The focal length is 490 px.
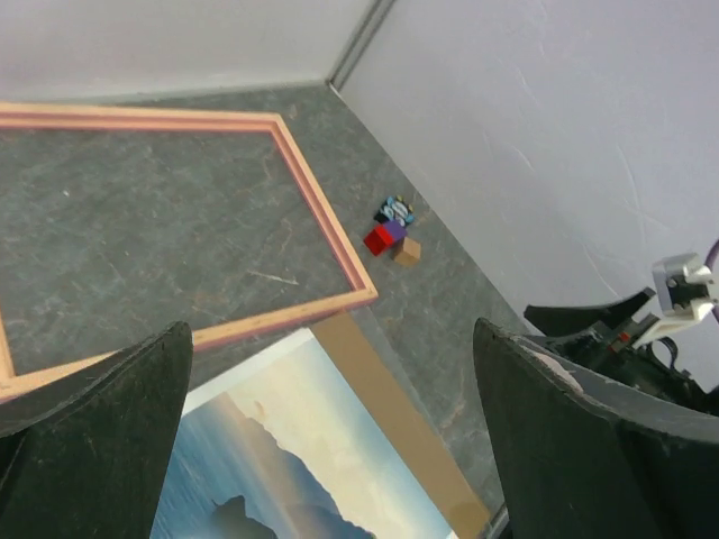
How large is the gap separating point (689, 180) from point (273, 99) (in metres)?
0.618

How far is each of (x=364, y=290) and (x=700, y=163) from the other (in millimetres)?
457

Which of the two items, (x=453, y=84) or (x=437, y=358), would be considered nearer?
(x=437, y=358)

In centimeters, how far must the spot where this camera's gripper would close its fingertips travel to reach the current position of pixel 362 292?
49.7

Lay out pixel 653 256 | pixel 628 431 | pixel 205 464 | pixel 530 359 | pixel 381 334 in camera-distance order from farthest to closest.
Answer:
pixel 653 256
pixel 381 334
pixel 205 464
pixel 530 359
pixel 628 431

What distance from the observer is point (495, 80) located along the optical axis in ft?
2.516

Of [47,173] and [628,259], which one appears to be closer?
[47,173]

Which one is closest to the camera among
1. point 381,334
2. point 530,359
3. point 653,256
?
point 530,359

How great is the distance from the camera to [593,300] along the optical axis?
77.6cm

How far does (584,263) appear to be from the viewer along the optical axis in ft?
2.514

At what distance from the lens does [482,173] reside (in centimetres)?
82.8

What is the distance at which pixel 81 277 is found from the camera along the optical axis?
1.573 ft

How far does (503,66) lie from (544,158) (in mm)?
154

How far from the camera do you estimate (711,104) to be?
1.996 feet

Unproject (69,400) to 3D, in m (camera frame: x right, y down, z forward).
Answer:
(-0.052, 0.023, 0.084)

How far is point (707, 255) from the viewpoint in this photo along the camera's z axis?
0.658 meters

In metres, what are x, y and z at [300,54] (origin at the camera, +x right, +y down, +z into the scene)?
(-0.103, -0.373, 0.836)

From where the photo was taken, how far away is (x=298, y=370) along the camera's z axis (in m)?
0.548

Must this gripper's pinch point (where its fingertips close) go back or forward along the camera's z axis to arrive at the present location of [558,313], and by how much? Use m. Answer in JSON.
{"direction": "forward", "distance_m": 0.355}

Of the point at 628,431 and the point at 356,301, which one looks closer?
the point at 628,431

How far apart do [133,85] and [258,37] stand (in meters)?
0.209

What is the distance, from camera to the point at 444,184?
0.883 meters

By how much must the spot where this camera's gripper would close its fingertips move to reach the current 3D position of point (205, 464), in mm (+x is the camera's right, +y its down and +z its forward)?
(-135, 162, 295)

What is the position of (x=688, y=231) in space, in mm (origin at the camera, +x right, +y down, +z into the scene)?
(442, -51, 671)

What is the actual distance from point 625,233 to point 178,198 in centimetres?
62.3

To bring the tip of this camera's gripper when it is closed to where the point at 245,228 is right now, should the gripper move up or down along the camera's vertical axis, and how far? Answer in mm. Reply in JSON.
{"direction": "up", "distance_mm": 72}
